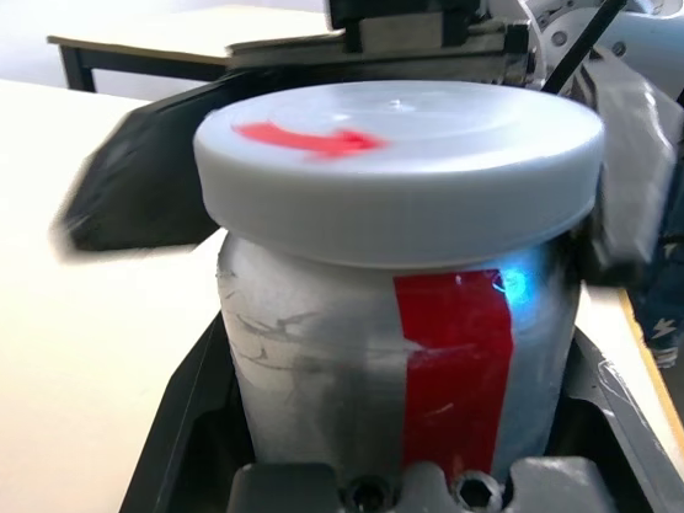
Question: The point at (351, 244) is how far from the point at (593, 327), in centimetres?
Answer: 31.2 centimeters

Question: Estimate the camera's range to the point at (409, 293). (in centimetres)
Answer: 6.4 centimeters

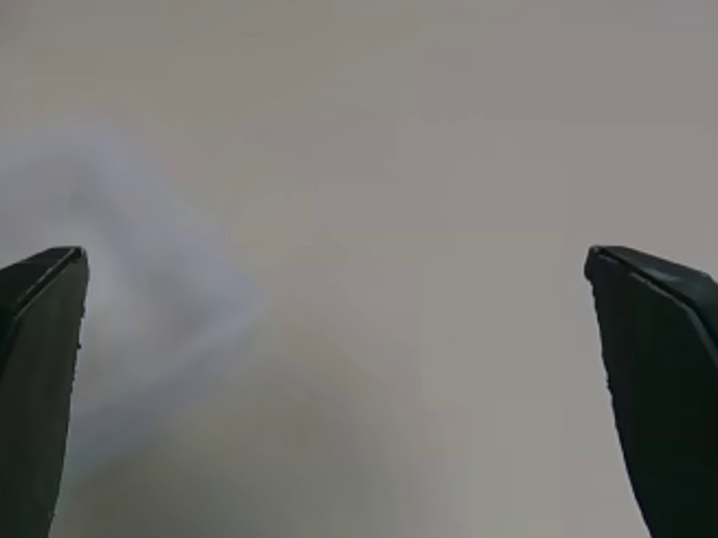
Question: The point at (284, 473) is how far from the point at (569, 444), in centimetres?
Answer: 8.4 centimeters

Question: Estimate the camera's range to the point at (69, 350). (in centimetres)
Answer: 11.7 centimeters

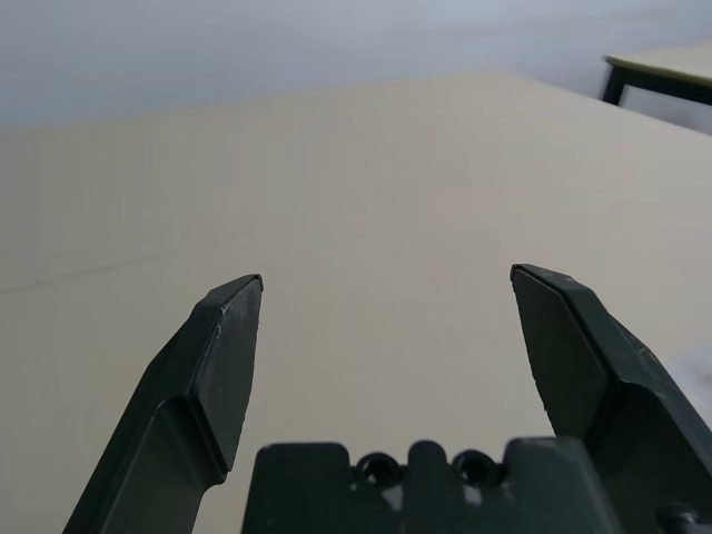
Question: The point at (616, 348) is how far from the point at (524, 306), in centimetres?
Answer: 3.7 centimeters

Question: Estimate the camera's range to the point at (429, 453). (in centimetres)
Answer: 6.3 centimeters

